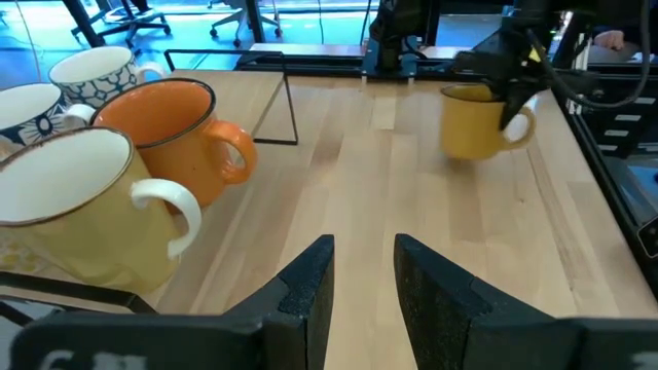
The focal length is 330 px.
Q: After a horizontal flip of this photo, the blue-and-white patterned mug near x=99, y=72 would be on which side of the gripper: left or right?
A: right
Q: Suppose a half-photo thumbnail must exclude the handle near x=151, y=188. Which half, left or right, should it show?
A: right
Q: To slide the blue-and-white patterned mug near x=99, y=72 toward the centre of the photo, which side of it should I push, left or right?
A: left
